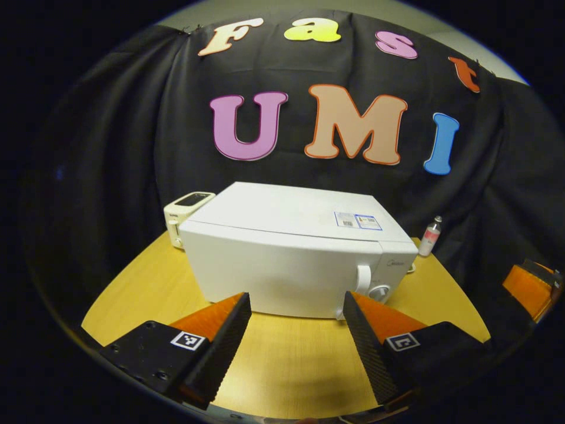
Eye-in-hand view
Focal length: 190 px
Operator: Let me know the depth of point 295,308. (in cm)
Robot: About 31.5 centimetres from the camera.
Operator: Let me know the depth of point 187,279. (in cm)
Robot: About 43.7 centimetres from the camera.
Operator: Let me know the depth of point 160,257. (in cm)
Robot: About 49.8 centimetres from the camera.
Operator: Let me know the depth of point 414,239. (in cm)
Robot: About 61.6 centimetres from the camera.
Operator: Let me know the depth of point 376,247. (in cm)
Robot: About 23.7 centimetres from the camera.
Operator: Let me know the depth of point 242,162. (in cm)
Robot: About 66.9 centimetres from the camera.
